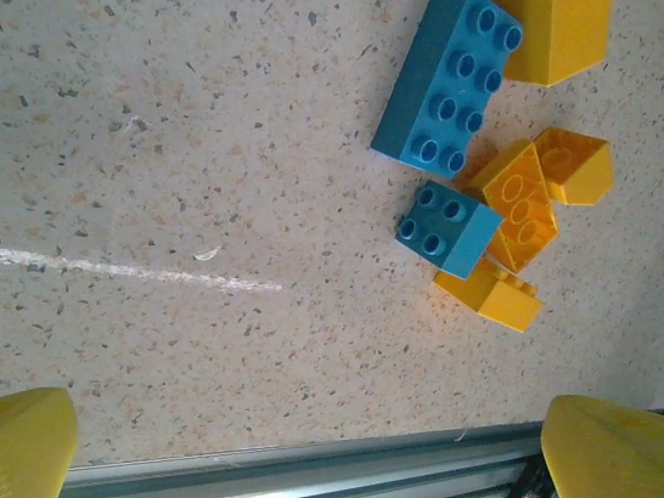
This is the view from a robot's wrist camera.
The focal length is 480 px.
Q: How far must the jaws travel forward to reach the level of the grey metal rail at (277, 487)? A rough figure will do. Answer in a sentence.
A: To be level with the grey metal rail at (277, 487), the gripper must still advance 10 cm.
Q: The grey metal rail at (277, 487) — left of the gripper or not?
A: Yes.
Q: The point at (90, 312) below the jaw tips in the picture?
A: No.
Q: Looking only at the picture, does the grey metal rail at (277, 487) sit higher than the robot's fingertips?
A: No.
